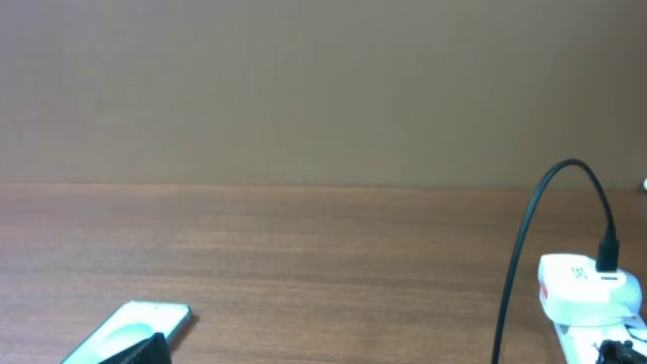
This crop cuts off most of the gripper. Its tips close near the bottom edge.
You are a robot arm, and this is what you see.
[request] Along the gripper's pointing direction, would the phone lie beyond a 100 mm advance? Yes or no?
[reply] yes
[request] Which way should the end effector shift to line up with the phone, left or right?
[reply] left
